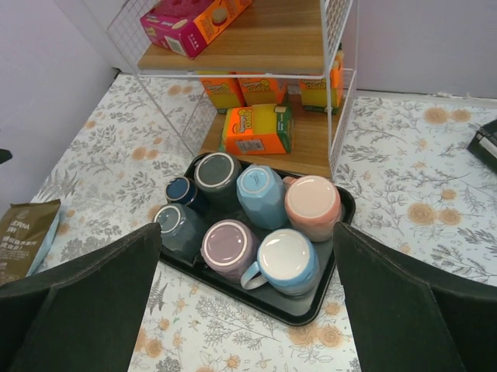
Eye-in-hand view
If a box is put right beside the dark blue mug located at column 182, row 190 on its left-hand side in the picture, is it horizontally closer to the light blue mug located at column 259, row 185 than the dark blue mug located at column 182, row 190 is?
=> No
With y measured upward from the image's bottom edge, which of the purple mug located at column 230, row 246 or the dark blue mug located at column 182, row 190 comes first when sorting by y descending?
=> The dark blue mug
